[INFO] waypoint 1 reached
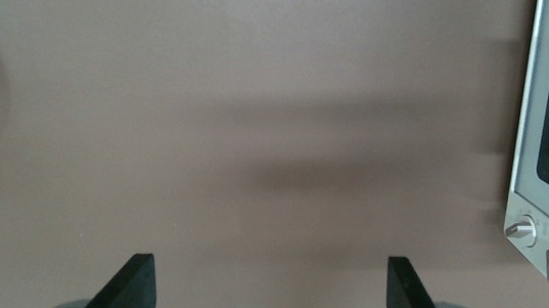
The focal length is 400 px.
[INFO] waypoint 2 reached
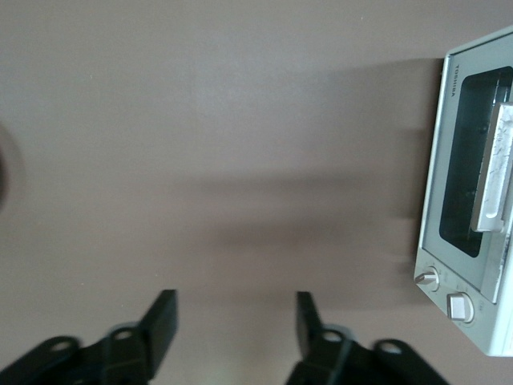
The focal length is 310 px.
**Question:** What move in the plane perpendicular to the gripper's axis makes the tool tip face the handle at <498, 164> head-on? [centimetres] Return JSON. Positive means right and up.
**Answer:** {"right_cm": 25.6, "up_cm": 6.2}

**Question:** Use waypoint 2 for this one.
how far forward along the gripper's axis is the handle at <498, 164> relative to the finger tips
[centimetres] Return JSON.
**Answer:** {"answer_cm": 17.2}

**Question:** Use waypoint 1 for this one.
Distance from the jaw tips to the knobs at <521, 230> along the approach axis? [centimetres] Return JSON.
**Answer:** {"answer_cm": 28.8}

